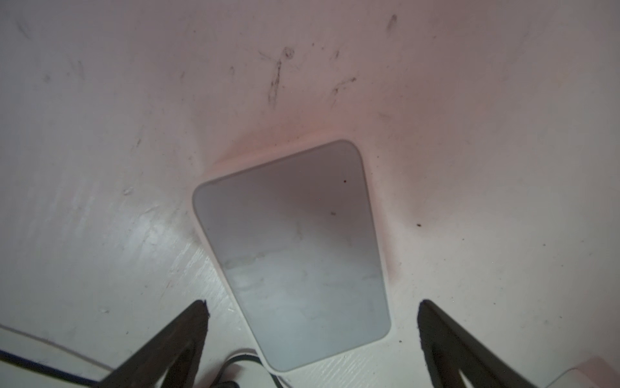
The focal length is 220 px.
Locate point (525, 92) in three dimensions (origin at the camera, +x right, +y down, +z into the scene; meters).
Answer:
(0.104, -0.044, 0.105)

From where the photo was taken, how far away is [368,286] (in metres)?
0.10

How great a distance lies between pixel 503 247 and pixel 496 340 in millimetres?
79

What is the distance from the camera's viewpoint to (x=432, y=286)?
0.446ft

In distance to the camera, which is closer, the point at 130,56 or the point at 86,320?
the point at 130,56

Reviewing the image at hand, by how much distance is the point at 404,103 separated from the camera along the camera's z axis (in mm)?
99

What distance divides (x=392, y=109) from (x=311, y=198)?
5.5 cm

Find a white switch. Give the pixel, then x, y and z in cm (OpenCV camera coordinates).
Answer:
(291, 255), at (-0.8, 2.5, 9.1)

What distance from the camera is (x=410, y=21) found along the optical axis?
0.09m

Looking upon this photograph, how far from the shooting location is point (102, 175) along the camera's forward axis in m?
0.09

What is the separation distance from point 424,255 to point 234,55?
13.5 cm

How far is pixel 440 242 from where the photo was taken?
12.6 cm

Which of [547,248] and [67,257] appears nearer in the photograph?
[67,257]

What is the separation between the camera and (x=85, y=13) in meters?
0.07

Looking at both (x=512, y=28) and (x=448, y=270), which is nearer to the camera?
(x=512, y=28)

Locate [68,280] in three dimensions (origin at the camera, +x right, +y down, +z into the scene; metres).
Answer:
(-0.116, 0.040, 0.103)

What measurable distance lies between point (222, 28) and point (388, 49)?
0.218 ft

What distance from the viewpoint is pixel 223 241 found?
0.09m
